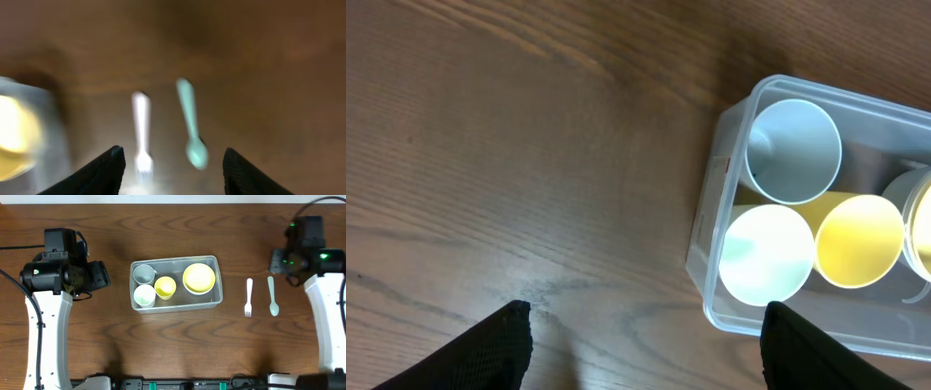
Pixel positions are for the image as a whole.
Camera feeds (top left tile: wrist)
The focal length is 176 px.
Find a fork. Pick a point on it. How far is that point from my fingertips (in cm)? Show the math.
Where the fingertips would meet: at (171, 161), depth ≈ 9.5 cm
Fork: at (141, 130), depth ≈ 31.5 cm
Forward = object depth − fingertip depth = 31.5 − 9.5 = 22.0 cm
Right of the fingertips ≈ -5.3 cm
Down from the fingertips ≈ 2.5 cm
Distance = √(forward² + right² + down²) = √(22.0² + (-5.3)² + 2.5²) = 22.8 cm
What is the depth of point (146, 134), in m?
0.316
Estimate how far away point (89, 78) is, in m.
0.312
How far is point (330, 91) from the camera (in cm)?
33.9
